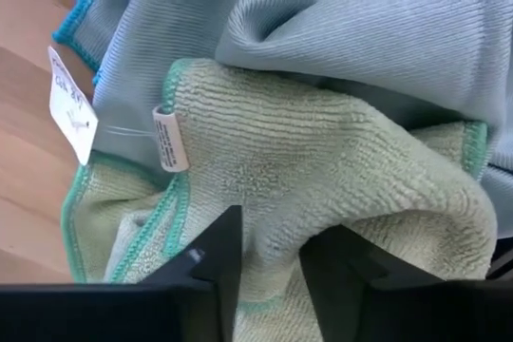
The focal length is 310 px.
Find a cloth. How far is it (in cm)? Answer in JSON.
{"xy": [300, 156], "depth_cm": 9.4}
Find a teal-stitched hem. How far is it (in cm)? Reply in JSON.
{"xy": [64, 38], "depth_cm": 13.6}
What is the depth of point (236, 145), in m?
0.099
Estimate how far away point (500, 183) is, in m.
0.126
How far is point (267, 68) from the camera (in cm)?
9.0
